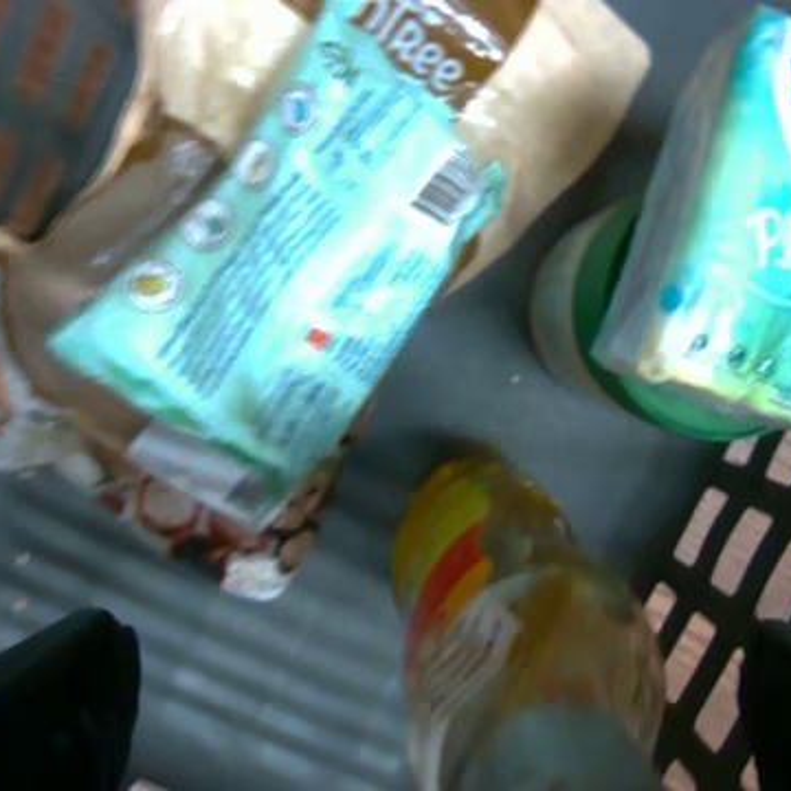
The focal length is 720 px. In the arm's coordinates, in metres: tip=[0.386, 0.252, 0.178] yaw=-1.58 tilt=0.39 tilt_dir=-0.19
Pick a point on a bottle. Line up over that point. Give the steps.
Bottle: at (535, 673)
Where the gripper would land: (397, 460)
Error right in the picture ≈ 0.019 m
Error up in the picture ≈ -0.013 m
Picture right, in the arm's axes = (cos(yaw), sin(yaw)) = (cos(-1.58), sin(-1.58)) = (-0.009, -1.000)
Picture up, in the arm's axes = (-sin(yaw), cos(yaw)) = (1.000, -0.009)
Move = error right × picture right + error up × picture up = 0.019 × (-0.009, -1.000) + (-0.013) × (1.000, -0.009) = (-0.013, -0.019) m
Goal = tip + move = (0.386, 0.252) + (-0.013, -0.019) = (0.373, 0.233) m
Distance to move = √((-0.013)² + (-0.019)²) = 0.023 m
Already lined up (within 0.02 m)? 0.023 ≥ 0.02, so no
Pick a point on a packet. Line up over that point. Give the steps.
Packet: at (242, 332)
Where the gripper would land: (397, 460)
Error right in the picture ≈ -0.041 m
Error up in the picture ≈ 0.043 m
Picture right, in the arm's axes = (cos(yaw), sin(yaw)) = (cos(-1.58), sin(-1.58)) = (-0.009, -1.000)
Picture up, in the arm's axes = (-sin(yaw), cos(yaw)) = (1.000, -0.009)
Move = error right × picture right + error up × picture up = -0.041 × (-0.009, -1.000) + 0.043 × (1.000, -0.009) = (0.043, 0.041) m
Goal = tip + move = (0.386, 0.252) + (0.043, 0.041) = (0.429, 0.293) m
Distance to move = √(0.043² + 0.041²) = 0.059 m
Already lined up (within 0.02 m)? 0.059 ≥ 0.02, so no
